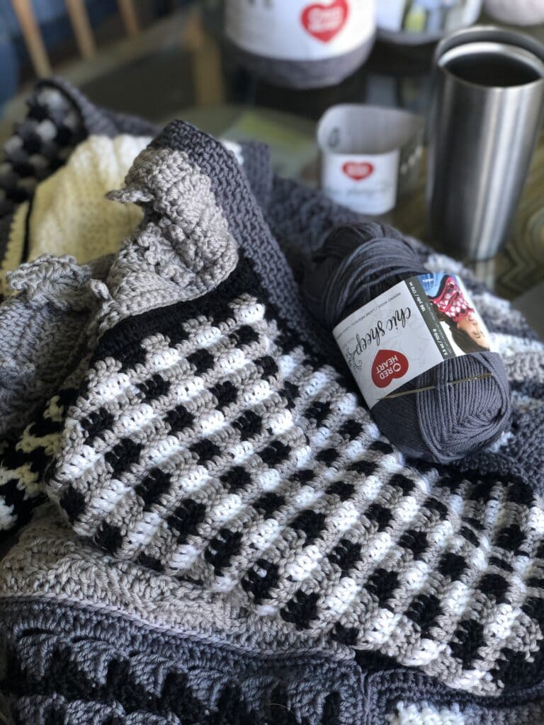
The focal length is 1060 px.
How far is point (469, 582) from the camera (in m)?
0.551
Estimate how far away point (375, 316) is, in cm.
60.4
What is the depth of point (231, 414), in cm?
56.7
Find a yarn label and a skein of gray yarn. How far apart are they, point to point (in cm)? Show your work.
Yarn label: at (410, 333), depth ≈ 58.9 cm
Skein of gray yarn: at (426, 410), depth ≈ 57.7 cm
Offset in the image plane ≈ 4.3 cm
Depth offset = 58.9 - 57.7 = 1.2 cm
Distance = sqrt(offset in the image plane^2 + depth offset^2) = sqrt(4.3^2 + 1.2^2) = 4.5 cm
